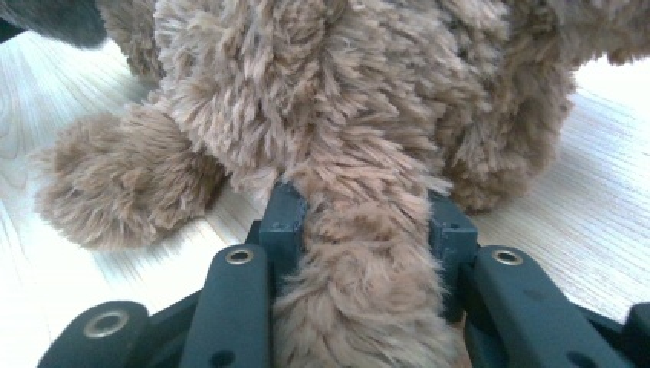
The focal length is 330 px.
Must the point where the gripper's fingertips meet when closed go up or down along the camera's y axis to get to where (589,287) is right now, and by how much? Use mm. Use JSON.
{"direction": "down", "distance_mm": 27}

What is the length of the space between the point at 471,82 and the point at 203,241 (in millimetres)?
125

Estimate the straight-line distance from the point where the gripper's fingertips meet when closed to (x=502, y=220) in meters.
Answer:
0.06

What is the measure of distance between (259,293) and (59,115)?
0.908 feet

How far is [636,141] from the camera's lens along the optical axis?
0.442ft

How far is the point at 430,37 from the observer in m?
0.07

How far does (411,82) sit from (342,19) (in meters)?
0.02

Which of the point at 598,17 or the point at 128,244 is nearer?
the point at 598,17

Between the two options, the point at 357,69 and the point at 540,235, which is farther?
the point at 540,235

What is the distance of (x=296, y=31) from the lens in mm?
74

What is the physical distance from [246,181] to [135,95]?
0.20m

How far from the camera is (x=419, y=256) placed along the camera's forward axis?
0.238 feet

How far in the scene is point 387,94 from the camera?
79 mm

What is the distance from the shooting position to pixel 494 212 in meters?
0.12

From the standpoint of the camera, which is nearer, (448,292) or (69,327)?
(69,327)

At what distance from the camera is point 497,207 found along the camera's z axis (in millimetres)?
118

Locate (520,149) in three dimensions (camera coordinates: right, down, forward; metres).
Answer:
(0.056, -0.010, 0.094)

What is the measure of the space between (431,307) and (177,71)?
0.289ft

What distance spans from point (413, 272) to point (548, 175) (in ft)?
0.33

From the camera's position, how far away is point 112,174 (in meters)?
0.12

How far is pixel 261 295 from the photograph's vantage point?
0.197 ft

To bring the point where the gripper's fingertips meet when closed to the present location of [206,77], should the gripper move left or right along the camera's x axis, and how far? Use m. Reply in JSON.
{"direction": "left", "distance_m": 0.040}

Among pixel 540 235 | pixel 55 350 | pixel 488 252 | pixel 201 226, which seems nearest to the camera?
pixel 55 350

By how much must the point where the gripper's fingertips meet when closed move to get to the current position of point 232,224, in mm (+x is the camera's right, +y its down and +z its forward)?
(-50, 12, 37)

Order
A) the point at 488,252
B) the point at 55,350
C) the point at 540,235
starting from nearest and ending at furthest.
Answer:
the point at 55,350
the point at 488,252
the point at 540,235

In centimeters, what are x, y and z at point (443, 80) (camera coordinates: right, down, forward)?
(2.8, -2.4, 7.8)

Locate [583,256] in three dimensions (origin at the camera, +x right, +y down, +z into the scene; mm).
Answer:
(89, 25, 113)
